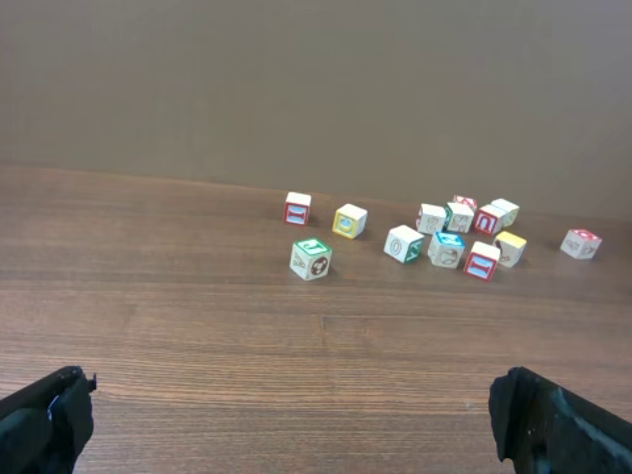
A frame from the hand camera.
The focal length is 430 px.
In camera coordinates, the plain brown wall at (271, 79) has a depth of 55cm.
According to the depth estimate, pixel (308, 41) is 53cm from the camera.
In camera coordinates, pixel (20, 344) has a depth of 30cm.
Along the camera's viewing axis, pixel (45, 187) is 52cm out.
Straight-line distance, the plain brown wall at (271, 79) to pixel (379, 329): 35cm.
